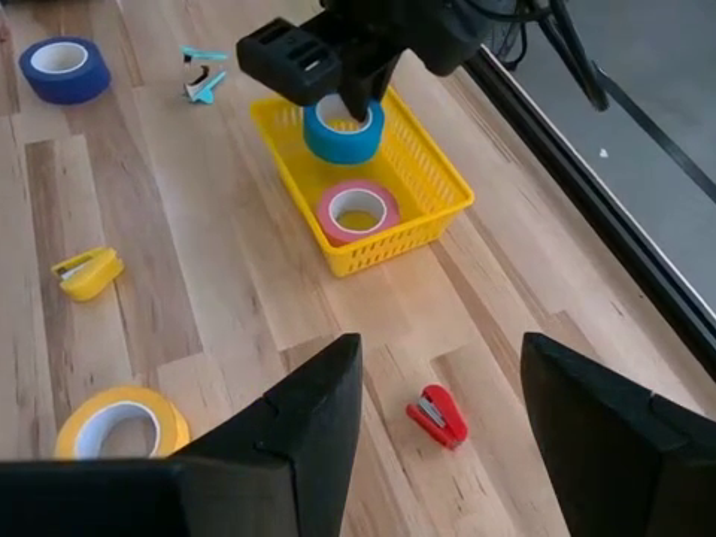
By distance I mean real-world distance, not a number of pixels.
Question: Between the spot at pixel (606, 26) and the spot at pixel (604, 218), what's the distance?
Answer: About 2338 mm.

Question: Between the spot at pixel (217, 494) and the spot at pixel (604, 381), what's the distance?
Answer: About 64 mm.

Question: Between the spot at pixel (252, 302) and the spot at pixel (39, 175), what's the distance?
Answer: About 205 mm.

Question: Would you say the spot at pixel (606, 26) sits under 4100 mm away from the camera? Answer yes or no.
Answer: Yes.

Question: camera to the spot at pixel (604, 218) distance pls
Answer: About 381 mm.

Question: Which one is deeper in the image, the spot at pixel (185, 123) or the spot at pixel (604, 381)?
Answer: The spot at pixel (185, 123).

